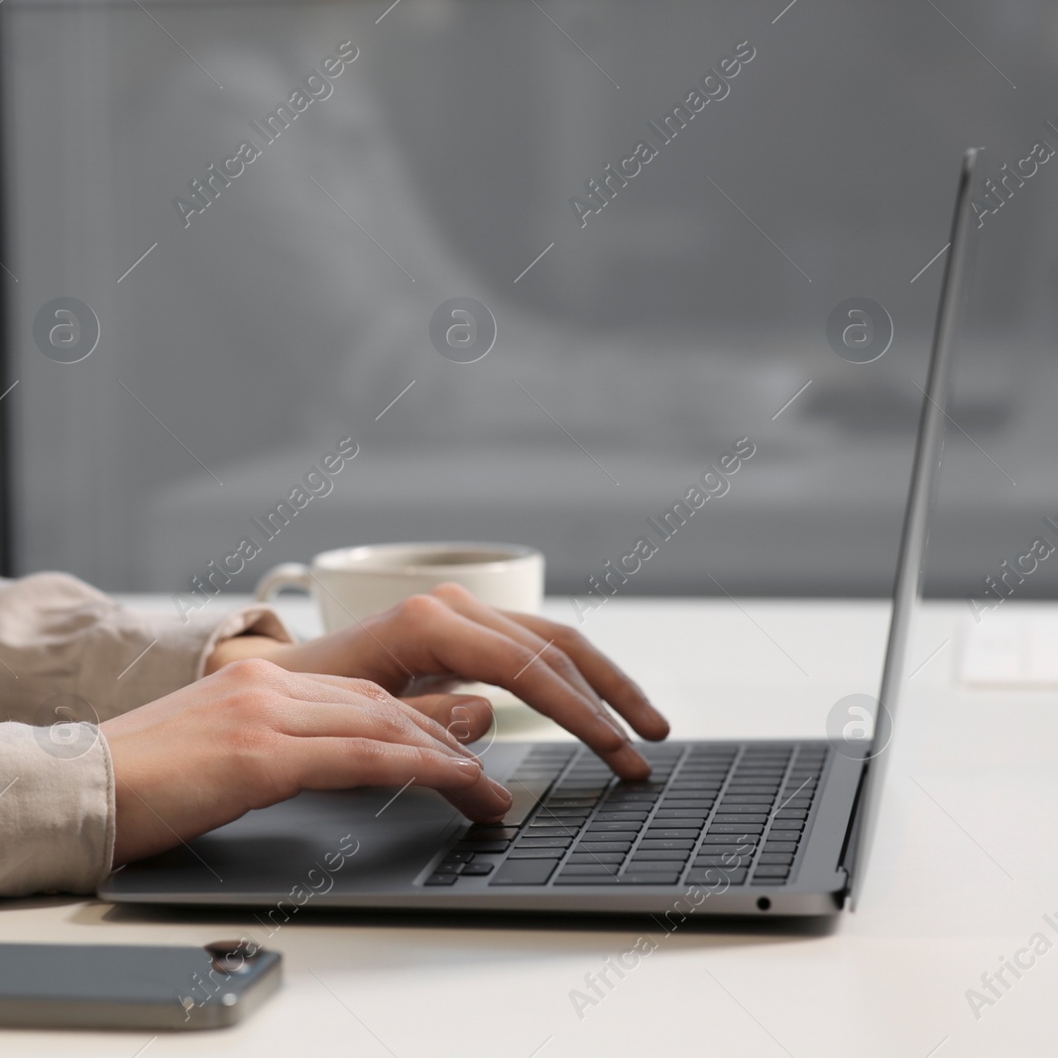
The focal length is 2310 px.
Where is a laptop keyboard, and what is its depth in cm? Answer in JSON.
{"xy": [647, 819], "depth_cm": 64.7}
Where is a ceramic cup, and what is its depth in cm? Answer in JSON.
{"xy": [410, 574], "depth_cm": 86.2}
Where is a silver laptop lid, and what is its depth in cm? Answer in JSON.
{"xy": [919, 516], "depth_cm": 66.0}
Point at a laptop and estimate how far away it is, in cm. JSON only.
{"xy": [595, 816], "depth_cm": 65.3}
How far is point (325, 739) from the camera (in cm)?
62.9
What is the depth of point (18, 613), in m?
0.82
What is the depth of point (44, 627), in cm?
82.2
